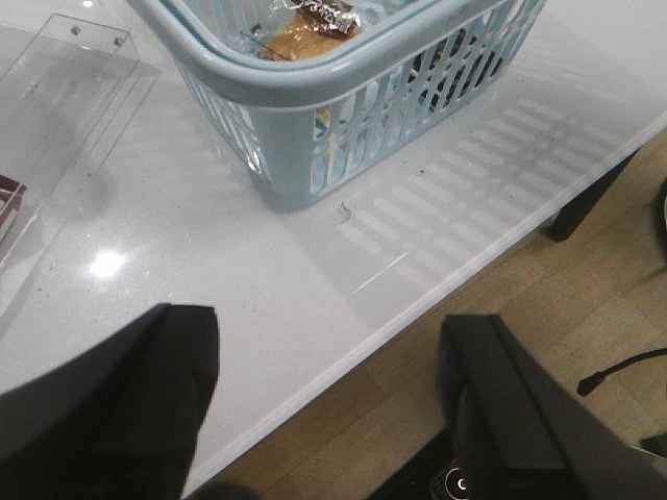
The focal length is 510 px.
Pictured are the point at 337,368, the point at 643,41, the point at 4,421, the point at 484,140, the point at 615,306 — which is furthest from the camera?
the point at 615,306

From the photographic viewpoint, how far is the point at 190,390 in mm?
92

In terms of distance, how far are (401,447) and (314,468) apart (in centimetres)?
18.4

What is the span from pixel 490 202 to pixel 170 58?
325mm

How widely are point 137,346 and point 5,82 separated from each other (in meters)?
0.493

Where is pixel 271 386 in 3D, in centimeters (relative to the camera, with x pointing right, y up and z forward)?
(-4.3, -11.0, 35.2)

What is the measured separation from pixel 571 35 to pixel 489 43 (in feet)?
0.575

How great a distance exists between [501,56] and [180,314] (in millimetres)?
402

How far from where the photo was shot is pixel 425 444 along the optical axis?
1.063 meters

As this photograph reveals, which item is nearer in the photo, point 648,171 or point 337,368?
point 337,368

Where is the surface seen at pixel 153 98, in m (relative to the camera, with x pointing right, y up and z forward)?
(-0.165, 0.117, 0.469)

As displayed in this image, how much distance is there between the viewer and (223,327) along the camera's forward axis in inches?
14.60

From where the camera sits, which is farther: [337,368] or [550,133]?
[550,133]

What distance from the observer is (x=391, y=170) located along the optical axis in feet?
1.422

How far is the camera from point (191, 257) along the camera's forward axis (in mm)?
396

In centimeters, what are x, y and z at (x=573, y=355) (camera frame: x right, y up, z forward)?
(54.1, -29.1, 116.5)

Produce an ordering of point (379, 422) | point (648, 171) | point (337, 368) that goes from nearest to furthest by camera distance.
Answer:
point (337, 368) → point (379, 422) → point (648, 171)

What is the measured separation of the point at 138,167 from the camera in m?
0.435

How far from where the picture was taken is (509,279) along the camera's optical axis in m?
1.252

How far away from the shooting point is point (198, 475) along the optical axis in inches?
12.84

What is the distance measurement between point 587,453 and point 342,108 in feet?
0.943

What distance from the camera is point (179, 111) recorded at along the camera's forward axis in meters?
0.462
